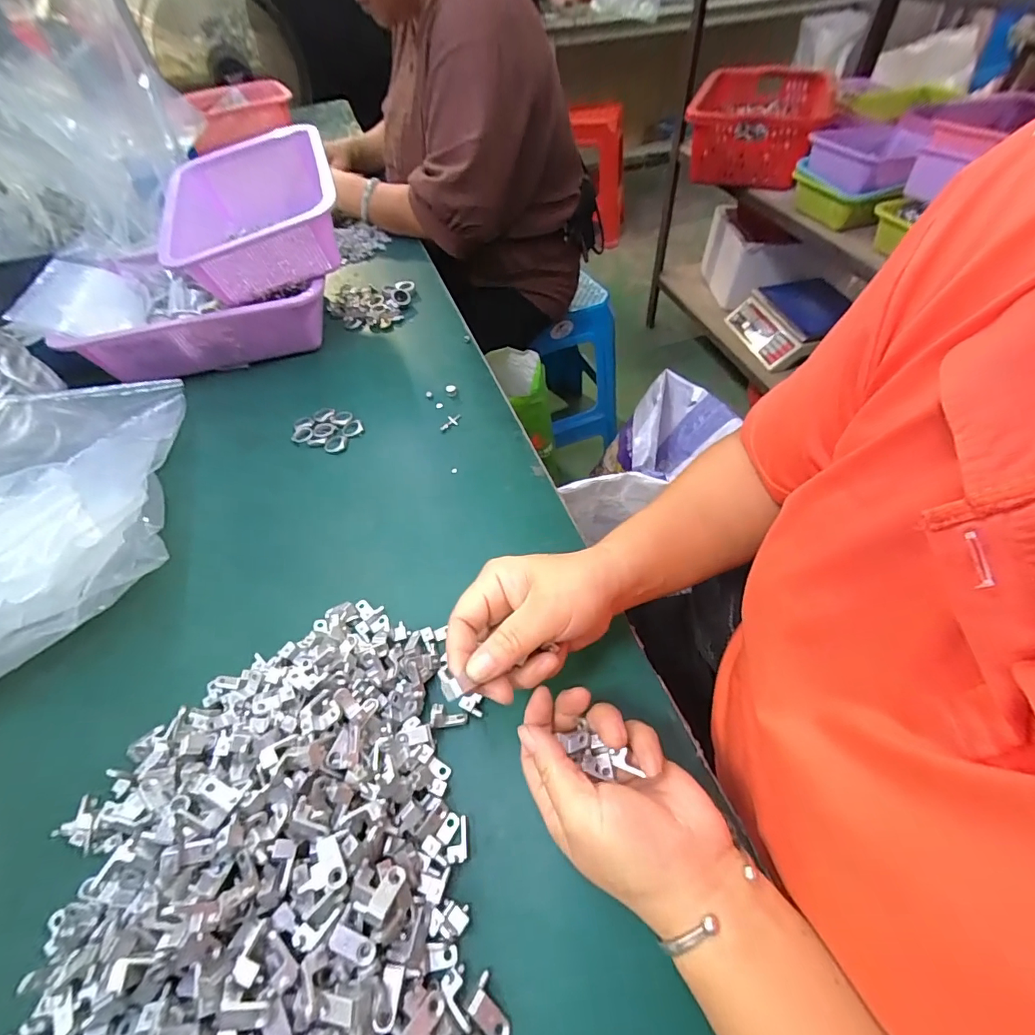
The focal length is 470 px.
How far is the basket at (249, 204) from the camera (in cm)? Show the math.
Edges: (157, 250), (335, 187)
Actual size ≈ 22.9 cm
Size in the image = √((335 - 157)² + (250 - 187)²) = 189 px
Depth = focal length × actual size / size in the image = 470 × 22.9 / 189 = 56.9 cm
